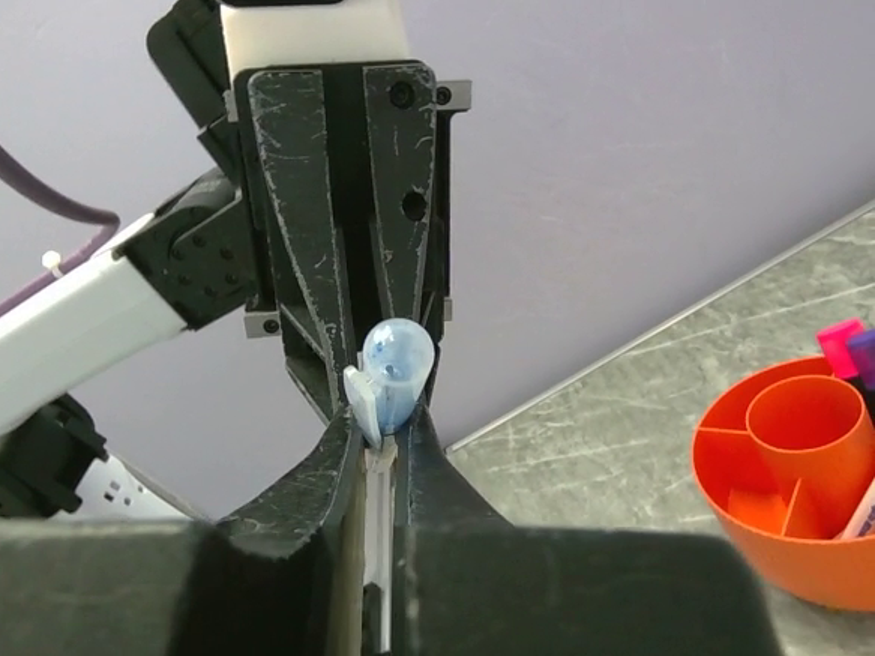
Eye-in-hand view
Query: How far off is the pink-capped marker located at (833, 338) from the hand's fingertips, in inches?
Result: 14.5 inches
